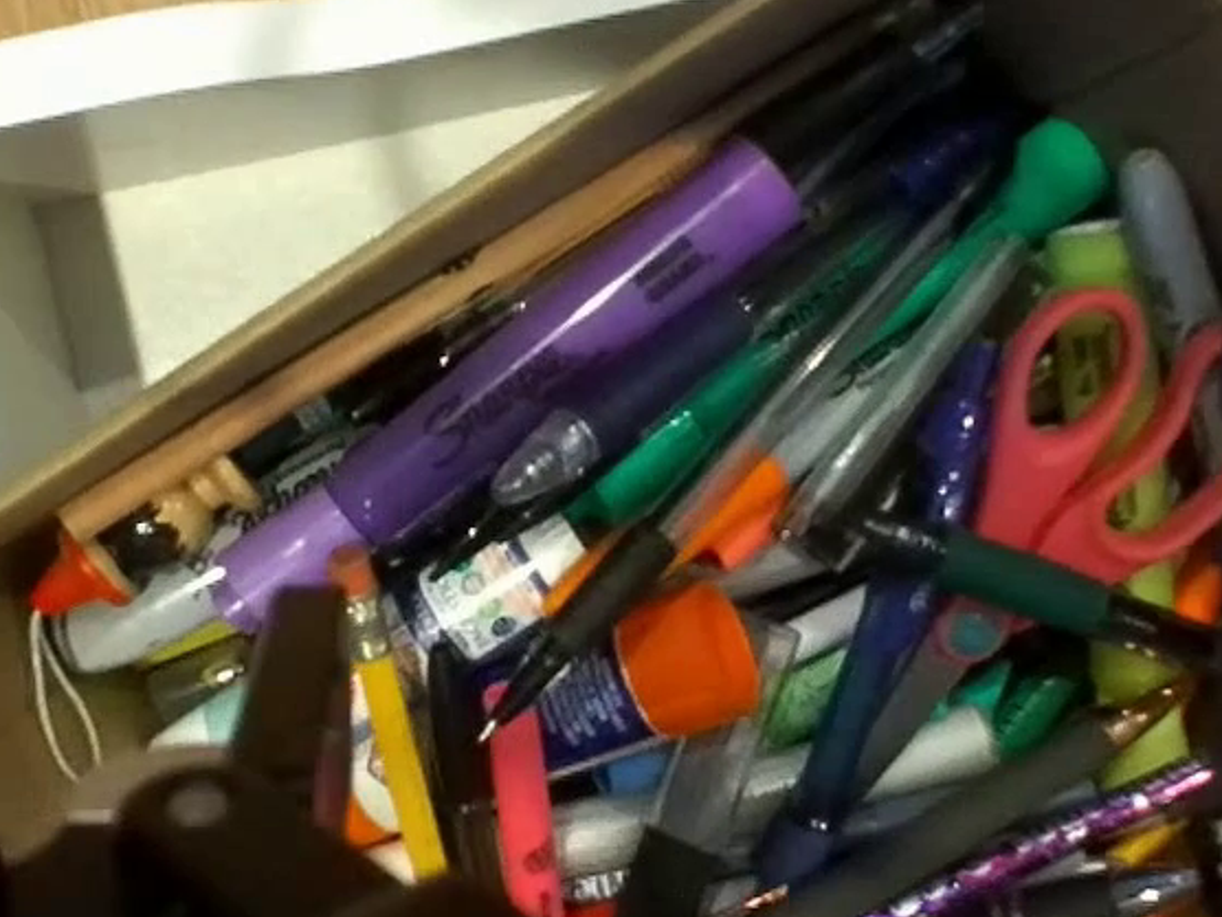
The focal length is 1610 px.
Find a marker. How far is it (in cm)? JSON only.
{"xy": [770, 190], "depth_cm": 26.7}
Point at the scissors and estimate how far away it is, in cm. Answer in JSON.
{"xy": [1053, 482], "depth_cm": 29.2}
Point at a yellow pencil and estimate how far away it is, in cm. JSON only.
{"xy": [409, 805], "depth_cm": 29.6}
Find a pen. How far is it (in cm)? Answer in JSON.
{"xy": [878, 871], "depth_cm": 30.1}
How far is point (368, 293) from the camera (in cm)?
26.8
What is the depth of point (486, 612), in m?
0.296
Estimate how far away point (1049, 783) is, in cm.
30.5
